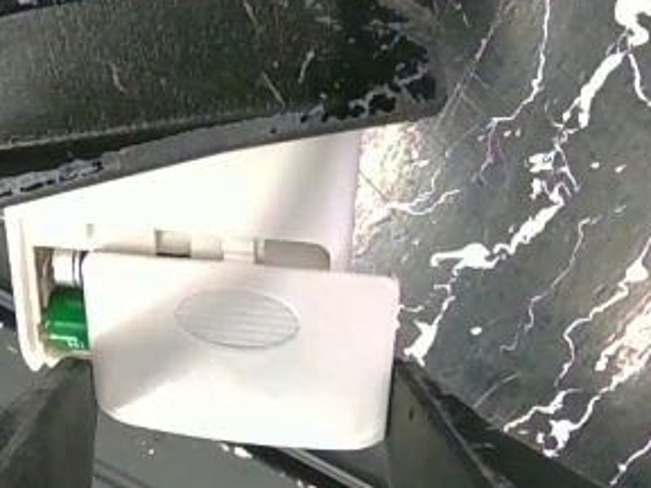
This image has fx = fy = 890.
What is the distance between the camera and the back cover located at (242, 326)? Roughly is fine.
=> 0.13 meters
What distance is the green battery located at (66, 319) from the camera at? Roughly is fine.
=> 0.14 meters
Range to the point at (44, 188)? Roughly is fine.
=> 0.11 meters
